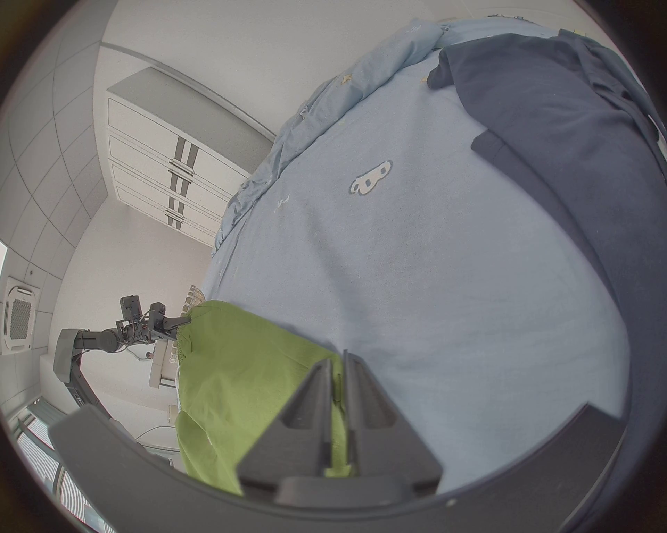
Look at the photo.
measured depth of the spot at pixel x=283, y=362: 133 millimetres.
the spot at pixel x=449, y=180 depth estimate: 100 millimetres.
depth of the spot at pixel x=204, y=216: 1610 millimetres.
